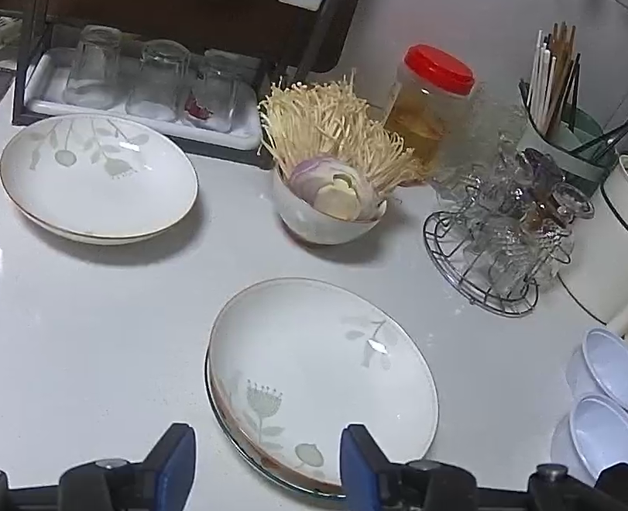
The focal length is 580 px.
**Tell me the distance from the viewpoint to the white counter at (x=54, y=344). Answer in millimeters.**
The camera is separated from the white counter at (x=54, y=344) by 390 mm.

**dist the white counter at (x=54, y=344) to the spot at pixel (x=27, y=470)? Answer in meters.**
The direct distance between the white counter at (x=54, y=344) and the spot at pixel (x=27, y=470) works out to 0.103 m.

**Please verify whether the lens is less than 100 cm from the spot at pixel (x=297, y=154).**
Yes.

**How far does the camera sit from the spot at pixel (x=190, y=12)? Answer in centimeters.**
The camera sees the spot at pixel (x=190, y=12) at a depth of 58.5 cm.

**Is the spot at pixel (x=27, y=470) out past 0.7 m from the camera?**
No.

